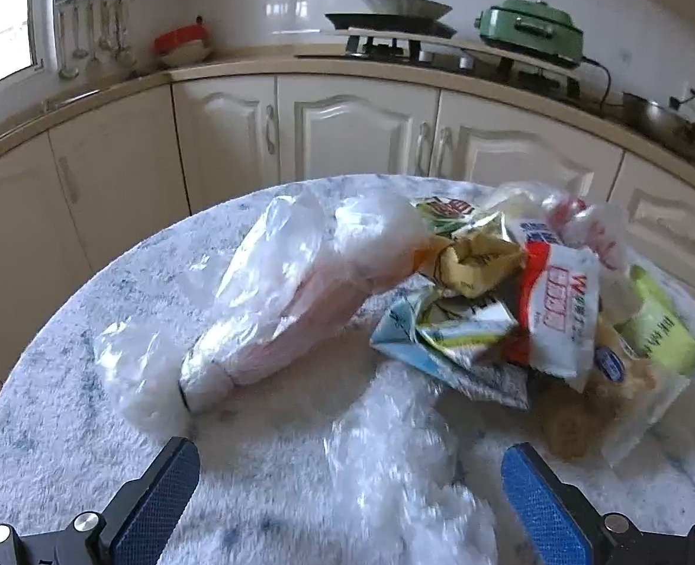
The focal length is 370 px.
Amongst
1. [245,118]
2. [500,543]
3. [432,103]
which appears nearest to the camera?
[500,543]

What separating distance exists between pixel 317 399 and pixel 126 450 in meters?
0.108

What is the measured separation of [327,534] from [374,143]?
2.732 feet

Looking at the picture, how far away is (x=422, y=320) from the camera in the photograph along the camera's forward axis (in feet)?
0.580

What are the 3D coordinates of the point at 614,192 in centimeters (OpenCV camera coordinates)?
(55.0, -20.9, 62.9)

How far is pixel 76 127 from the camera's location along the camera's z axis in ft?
2.366

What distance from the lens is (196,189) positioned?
3.949 ft

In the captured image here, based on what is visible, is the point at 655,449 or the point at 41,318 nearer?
the point at 655,449

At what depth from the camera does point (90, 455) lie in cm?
15.3

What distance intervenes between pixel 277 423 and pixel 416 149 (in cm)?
74.9

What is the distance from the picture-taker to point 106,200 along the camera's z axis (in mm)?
903

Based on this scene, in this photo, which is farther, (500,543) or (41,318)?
(41,318)

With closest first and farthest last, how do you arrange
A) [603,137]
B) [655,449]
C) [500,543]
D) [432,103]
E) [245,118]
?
[500,543] → [655,449] → [603,137] → [432,103] → [245,118]

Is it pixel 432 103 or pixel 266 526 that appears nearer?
pixel 266 526

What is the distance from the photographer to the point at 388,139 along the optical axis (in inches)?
32.30

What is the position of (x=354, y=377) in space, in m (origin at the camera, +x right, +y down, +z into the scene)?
(0.004, 0.052, 0.202)

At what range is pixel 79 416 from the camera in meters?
0.171

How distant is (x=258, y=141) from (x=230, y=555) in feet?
3.336

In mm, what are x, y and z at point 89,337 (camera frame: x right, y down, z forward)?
(-182, 33, 220)

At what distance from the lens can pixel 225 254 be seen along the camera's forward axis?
29.1 centimetres

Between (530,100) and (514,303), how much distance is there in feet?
2.134

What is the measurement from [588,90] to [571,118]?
1.667 ft

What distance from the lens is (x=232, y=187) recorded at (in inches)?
44.37
